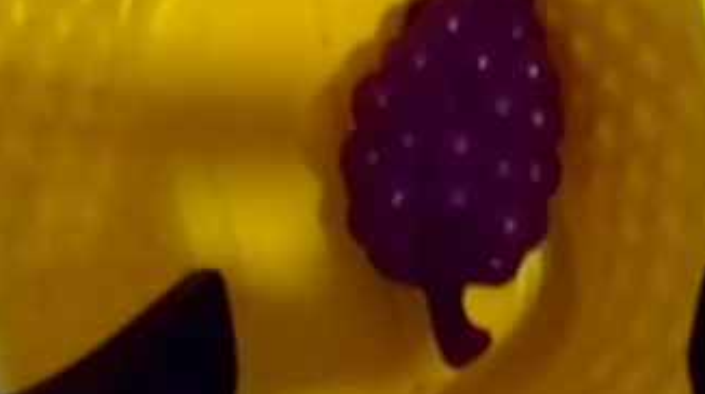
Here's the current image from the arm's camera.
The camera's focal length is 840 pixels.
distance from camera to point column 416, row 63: 251 mm
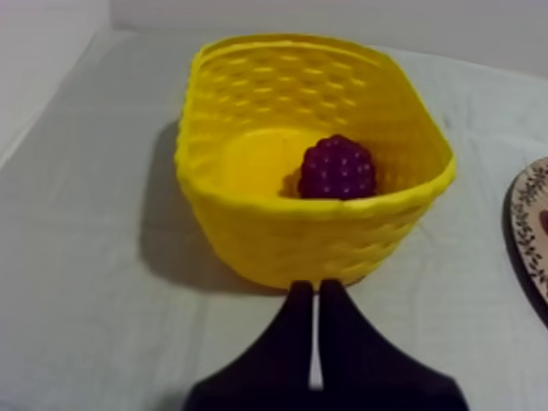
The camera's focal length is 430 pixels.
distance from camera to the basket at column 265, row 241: 258 mm
